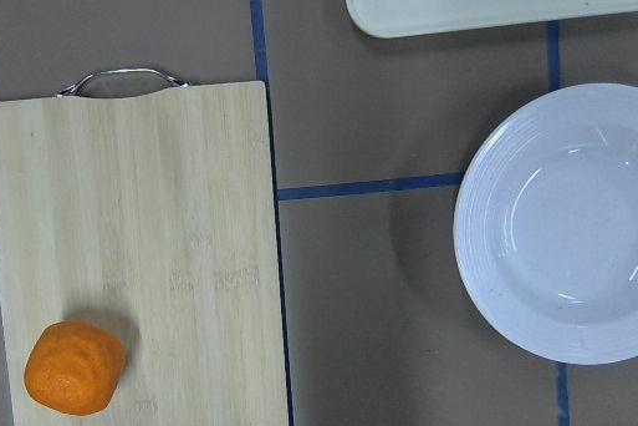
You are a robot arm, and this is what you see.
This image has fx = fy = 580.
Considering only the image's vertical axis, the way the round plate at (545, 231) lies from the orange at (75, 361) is up.
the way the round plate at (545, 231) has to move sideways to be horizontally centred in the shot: left.
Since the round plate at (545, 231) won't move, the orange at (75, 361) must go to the right in the image to meet it.
